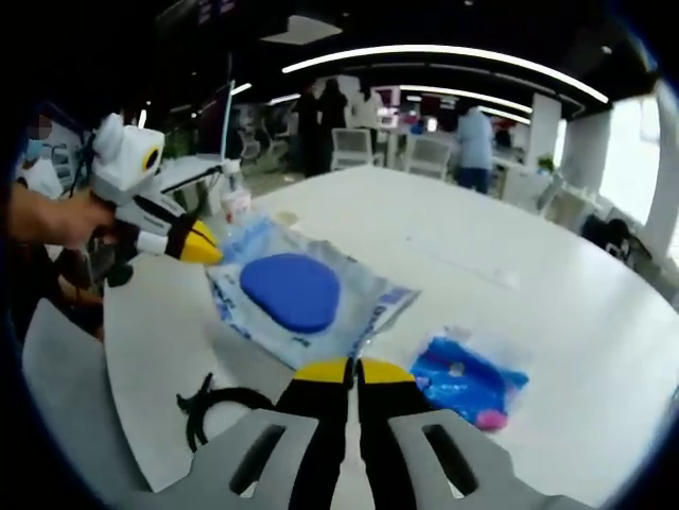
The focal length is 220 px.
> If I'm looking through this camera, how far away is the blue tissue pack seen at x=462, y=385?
19.0 cm
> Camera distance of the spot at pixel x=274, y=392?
19.9 cm
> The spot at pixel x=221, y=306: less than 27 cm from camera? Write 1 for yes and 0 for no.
1
